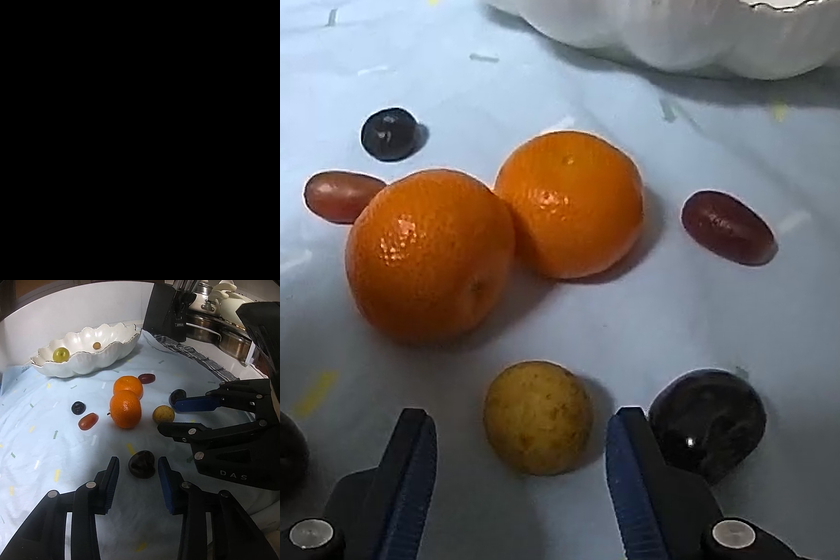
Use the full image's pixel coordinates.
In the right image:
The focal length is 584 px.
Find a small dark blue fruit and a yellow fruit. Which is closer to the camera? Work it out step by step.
Small dark blue fruit: pixel (391, 134), depth ≈ 20.7 cm
Yellow fruit: pixel (538, 418), depth ≈ 12.4 cm
Depths: 12.4 < 20.7
Closer to the camera: yellow fruit
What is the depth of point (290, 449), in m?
0.123
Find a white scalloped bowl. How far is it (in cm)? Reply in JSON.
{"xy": [701, 32], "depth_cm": 19.5}
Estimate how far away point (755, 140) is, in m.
0.215
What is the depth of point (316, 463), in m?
0.133
